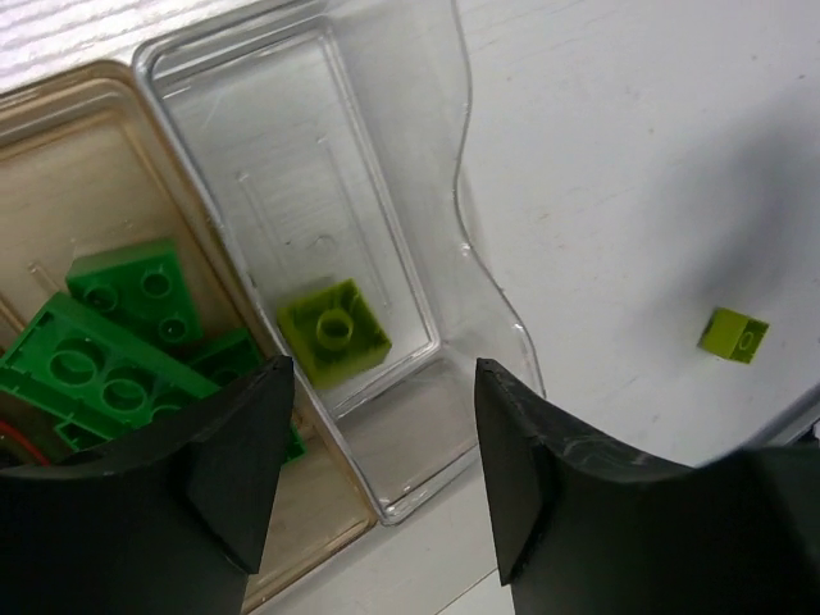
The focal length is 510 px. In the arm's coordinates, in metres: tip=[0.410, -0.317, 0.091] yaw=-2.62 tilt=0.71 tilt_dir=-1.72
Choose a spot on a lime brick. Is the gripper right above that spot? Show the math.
Lime brick: at (336, 333)
Spot straight below the gripper: (323, 315)
Error right in the picture ≈ 0.004 m
Error up in the picture ≈ -0.008 m
Picture right, in the arm's axes = (cos(yaw), sin(yaw)) = (cos(-2.62), sin(-2.62)) = (-0.867, -0.498)
Picture up, in the arm's axes = (-sin(yaw), cos(yaw)) = (0.498, -0.867)
Move = error right * picture right + error up * picture up = 0.004 * (-0.867, -0.498) + (-0.008) * (0.498, -0.867) = (-0.007, 0.005) m
New position = tip + move = (0.410, -0.317) + (-0.007, 0.005) = (0.403, -0.312) m
Length of the move = sqrt((-0.007)^2 + 0.005^2) = 0.009 m
Lined up (within 0.02 m)? 0.009 < 0.02, so yes
